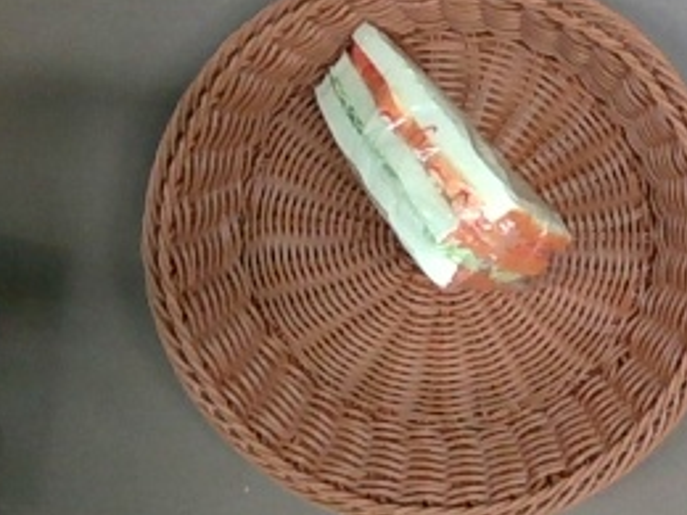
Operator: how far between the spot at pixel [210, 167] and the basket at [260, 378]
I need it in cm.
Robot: 11.7cm
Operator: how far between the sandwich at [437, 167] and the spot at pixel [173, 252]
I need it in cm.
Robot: 15.9cm
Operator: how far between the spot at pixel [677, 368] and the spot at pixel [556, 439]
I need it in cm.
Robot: 8.0cm
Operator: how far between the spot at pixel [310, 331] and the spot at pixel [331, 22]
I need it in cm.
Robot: 17.0cm
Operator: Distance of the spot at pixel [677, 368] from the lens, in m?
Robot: 0.501m
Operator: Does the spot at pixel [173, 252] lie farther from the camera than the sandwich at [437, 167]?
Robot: yes
